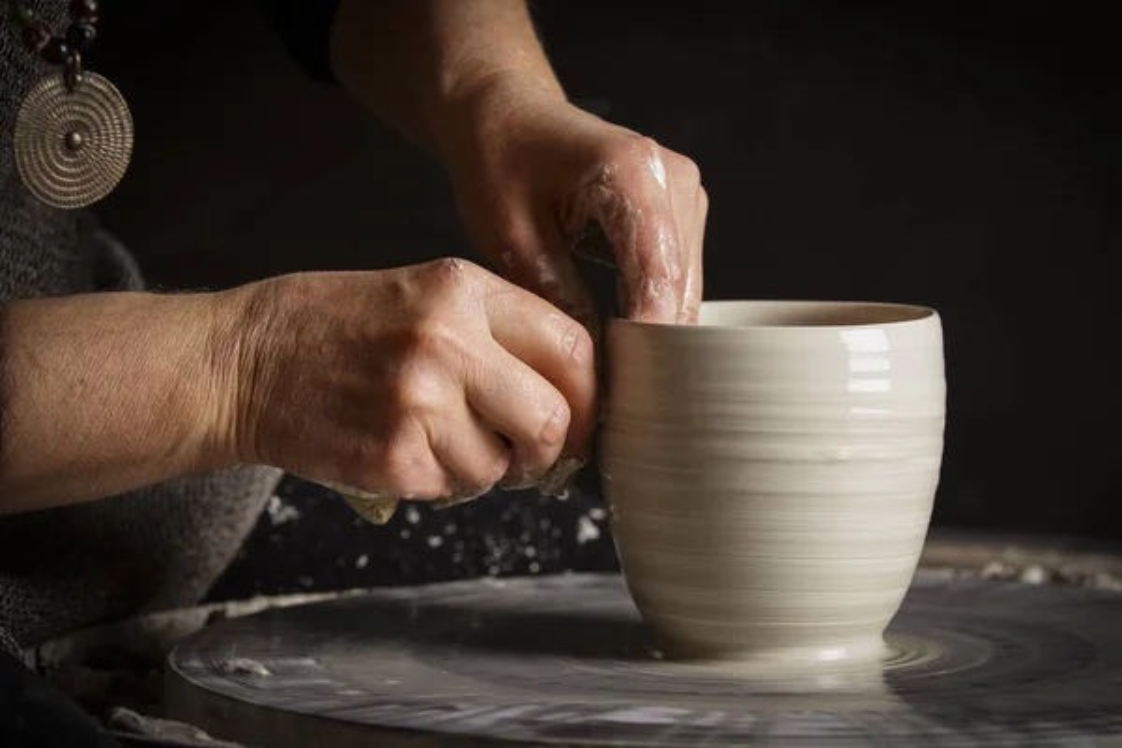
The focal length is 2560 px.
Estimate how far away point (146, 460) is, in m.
0.86
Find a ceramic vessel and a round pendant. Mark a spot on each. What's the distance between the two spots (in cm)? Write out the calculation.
Ceramic vessel: at (773, 474), depth ≈ 82.7 cm
Round pendant: at (73, 141), depth ≈ 90.0 cm
Gap in the image plane ≈ 26.6 cm
Depth gap = 90.0 - 82.7 = 7.3 cm
Straight-line distance = √(gap in the image plane² + depth gap²) = √(26.6² + 7.3²) = 27.6 cm
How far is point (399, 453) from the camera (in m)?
0.83
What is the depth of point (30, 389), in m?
0.84
